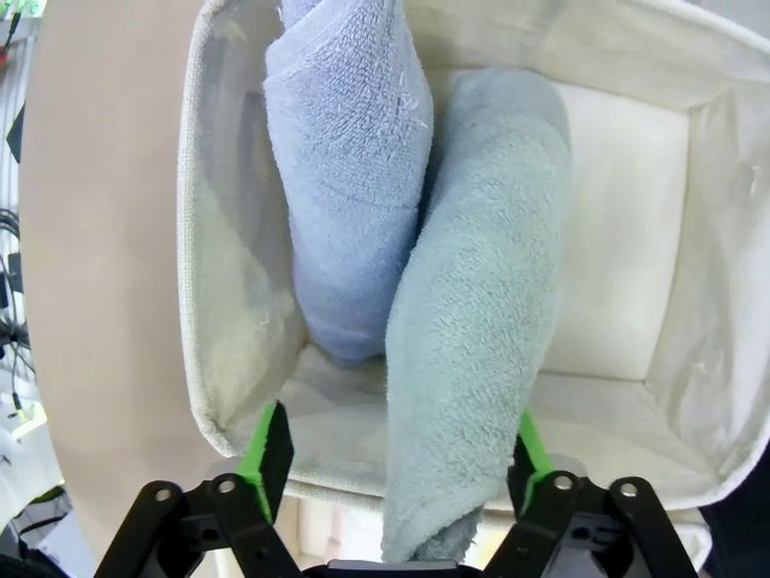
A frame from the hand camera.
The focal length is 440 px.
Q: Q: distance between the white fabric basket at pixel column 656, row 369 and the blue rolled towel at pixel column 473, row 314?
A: 0.223 meters
